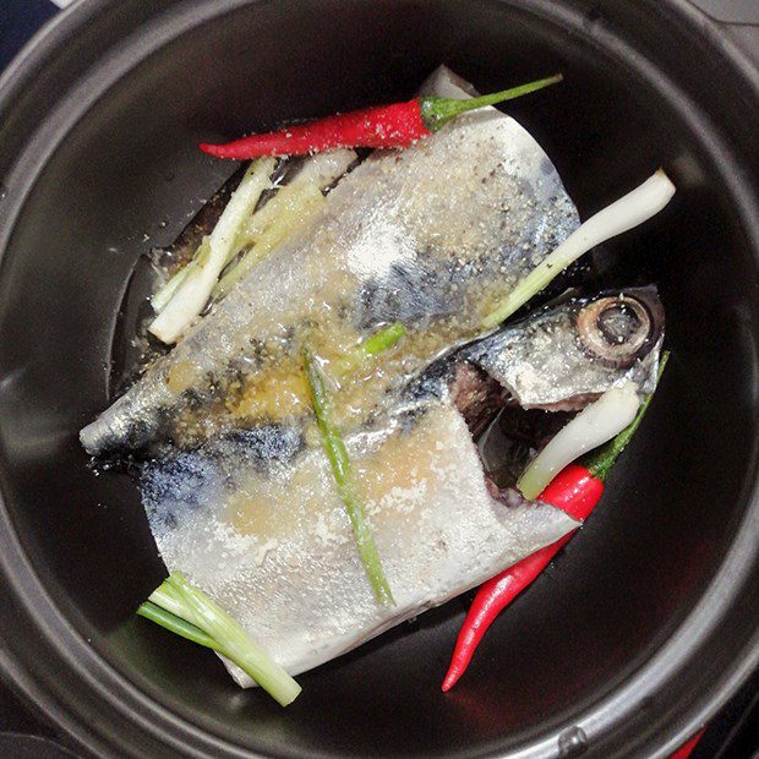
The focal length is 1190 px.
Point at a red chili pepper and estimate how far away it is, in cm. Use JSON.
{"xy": [366, 127], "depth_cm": 33.5}
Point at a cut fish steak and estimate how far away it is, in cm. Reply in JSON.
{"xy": [364, 276], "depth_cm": 32.6}
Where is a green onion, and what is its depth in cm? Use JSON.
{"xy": [347, 484], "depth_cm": 32.1}
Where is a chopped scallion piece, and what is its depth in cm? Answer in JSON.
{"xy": [217, 633], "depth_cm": 32.6}
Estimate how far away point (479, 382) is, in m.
0.333
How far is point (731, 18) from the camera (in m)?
0.295
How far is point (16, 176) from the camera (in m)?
0.307
